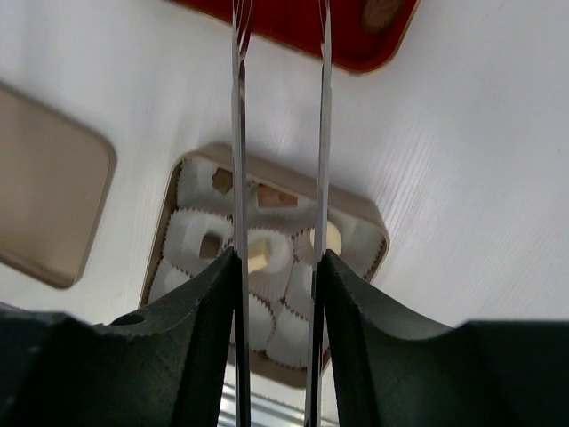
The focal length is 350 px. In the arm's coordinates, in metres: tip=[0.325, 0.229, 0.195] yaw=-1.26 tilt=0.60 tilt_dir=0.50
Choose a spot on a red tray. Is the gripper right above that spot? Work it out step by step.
Red tray: at (289, 22)
Where the gripper would land: (304, 187)
Gap right in the picture ~ -0.018 m
Gap up in the picture ~ 0.128 m
Picture right, in the arm's axes = (cos(yaw), sin(yaw)) = (cos(-1.26), sin(-1.26)) = (0.306, -0.952)
Picture up, in the arm's axes = (-sin(yaw), cos(yaw)) = (0.952, 0.306)
Move = gap right * picture right + gap up * picture up = -0.018 * (0.306, -0.952) + 0.128 * (0.952, 0.306) = (0.116, 0.056) m
Goal = tip + move = (0.325, 0.229) + (0.116, 0.056) = (0.441, 0.285) m
Distance to move = sqrt(0.116**2 + 0.056**2) = 0.129 m
Lined up (within 0.02 m)? 0.129 >= 0.02, so no
